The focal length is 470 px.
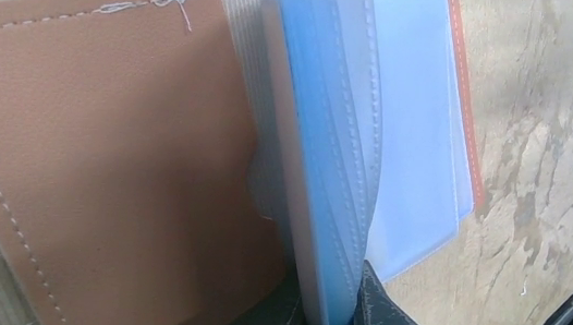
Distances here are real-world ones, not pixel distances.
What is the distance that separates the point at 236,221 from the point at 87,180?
40mm

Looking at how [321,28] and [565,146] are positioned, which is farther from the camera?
[565,146]

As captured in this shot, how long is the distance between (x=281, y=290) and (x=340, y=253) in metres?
0.02

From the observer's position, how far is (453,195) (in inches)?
6.97

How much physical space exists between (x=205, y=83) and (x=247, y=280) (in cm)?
5.7

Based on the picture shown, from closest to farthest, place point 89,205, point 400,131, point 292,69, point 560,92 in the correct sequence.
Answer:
1. point 292,69
2. point 89,205
3. point 400,131
4. point 560,92

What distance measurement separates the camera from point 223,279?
135 millimetres

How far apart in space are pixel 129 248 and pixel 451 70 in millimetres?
122

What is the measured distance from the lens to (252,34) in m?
0.13

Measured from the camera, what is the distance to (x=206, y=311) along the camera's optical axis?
13.3 centimetres

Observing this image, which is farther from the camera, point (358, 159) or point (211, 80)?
point (211, 80)

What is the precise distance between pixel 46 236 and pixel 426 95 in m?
0.12

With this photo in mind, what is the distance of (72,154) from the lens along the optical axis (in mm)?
110

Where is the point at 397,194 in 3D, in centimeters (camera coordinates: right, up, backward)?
(3.7, -1.1, -15.3)

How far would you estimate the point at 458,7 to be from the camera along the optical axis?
18.2 cm

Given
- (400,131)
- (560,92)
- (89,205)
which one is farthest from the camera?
(560,92)

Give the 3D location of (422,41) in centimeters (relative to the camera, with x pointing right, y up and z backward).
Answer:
(4.5, 4.0, -15.3)

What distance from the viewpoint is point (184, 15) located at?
0.12m

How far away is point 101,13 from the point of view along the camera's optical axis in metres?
0.11

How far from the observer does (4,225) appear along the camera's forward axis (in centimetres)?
10.4

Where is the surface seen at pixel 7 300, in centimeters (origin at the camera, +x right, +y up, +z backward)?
(-5.7, -2.9, -10.6)

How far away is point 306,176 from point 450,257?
0.14 meters

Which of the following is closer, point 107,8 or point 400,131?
point 107,8
